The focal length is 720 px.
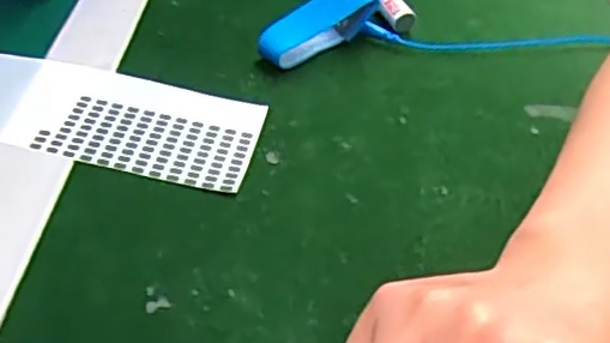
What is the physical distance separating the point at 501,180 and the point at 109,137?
18.9 cm

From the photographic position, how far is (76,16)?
16.11 inches

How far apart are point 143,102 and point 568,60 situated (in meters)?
0.249

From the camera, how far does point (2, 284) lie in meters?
0.277

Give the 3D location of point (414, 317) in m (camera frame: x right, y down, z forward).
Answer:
(0.031, 0.042, 0.214)

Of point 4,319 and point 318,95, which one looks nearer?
point 4,319

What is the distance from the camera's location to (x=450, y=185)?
1.138 feet

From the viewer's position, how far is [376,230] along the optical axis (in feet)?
1.050

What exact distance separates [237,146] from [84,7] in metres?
0.148

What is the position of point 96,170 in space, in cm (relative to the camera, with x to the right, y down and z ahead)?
(-9.6, 0.0, 32.4)

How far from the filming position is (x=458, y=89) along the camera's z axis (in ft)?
1.320

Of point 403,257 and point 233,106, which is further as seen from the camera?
point 233,106

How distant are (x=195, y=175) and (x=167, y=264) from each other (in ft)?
0.168

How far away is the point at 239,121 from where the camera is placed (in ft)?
1.174

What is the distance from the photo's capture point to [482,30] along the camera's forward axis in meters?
0.443

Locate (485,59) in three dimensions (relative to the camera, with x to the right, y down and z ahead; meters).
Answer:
(0.104, -0.065, 0.424)

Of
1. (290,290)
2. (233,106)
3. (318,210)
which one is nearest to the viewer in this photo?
(290,290)

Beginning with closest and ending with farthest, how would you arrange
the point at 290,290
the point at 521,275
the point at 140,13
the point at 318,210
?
the point at 521,275 → the point at 290,290 → the point at 318,210 → the point at 140,13

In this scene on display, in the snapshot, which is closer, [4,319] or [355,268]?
[4,319]

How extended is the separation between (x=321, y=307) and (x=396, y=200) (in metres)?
0.070

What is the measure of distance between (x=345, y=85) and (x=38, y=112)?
159mm

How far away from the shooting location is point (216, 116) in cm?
35.8

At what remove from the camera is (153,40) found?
0.400m
